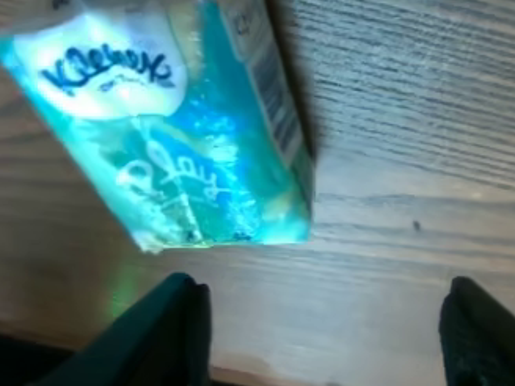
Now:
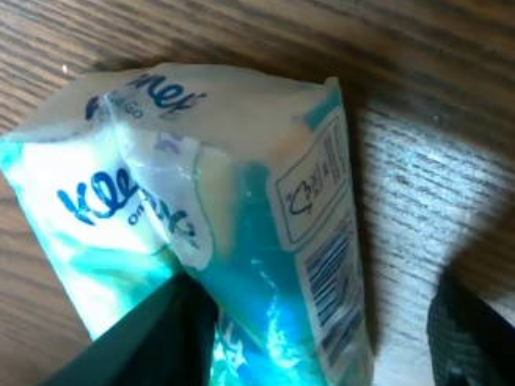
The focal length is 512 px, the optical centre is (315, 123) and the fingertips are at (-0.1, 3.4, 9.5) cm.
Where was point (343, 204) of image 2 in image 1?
[268, 35]
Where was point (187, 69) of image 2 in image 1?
out of view
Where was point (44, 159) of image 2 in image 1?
[30, 44]
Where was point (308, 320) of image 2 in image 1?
[260, 113]
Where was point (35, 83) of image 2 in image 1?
out of view
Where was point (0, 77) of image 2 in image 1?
out of view
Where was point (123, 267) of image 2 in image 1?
[102, 136]
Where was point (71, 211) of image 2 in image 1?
[55, 85]
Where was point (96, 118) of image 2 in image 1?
[64, 7]
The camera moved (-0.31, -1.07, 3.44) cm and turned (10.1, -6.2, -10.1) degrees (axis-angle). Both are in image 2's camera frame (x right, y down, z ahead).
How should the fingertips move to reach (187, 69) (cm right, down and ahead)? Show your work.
Match in image 1: out of view, so can't triangulate
Depth by eye ~ 8.3 cm
Right of the camera = (x - centre x) * depth / focal length = (187 - 315) * 8.3 / 512 = -2.1 cm
Down from the camera = (y - centre y) * depth / focal length = (69 - 123) * 8.3 / 512 = -0.9 cm
Offset = (right, down, depth) - fingertips = (-2.1, -0.9, 8.3) - (-0.1, 3.4, 9.5) = (-2.0, -4.3, -1.2) cm
If I closed now, would that point be between the fingertips? no
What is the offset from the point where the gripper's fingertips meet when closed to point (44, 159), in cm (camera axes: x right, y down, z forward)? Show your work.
Match in image 1: (30, 44)
Lens distortion: small
With the camera's turn undone = (30, 44) rotated by (-10.1, 6.2, 10.1) degrees = (112, 96)
Shift in x = 112 - 44 = 68 px
Pixels from centre = 112 - 315 = -203 px
Depth = (focal length * move right - pixels from centre * move ahead) / shift = (512 * (-0.31) - (-203) * 3.44) / 68 = (-158.72 - (-698.32)) / 68 = 539.6 / 68 = 7.9 cm
Right of the camera = (x - centre x) * depth / focal length = (44 - 315) * 7.9 / 512 = -4.2 cm
Down from the camera = (y - centre y) * depth / focal length = (159 - 123) * 7.9 / 512 = 0.6 cm
Offset = (right, down, depth) - fingertips = (-4.2, 0.6, 7.9) - (-0.1, 3.4, 9.5) = (-4.1, -2.8, -1.6) cm
If I closed now, would that point be between the fingertips? no
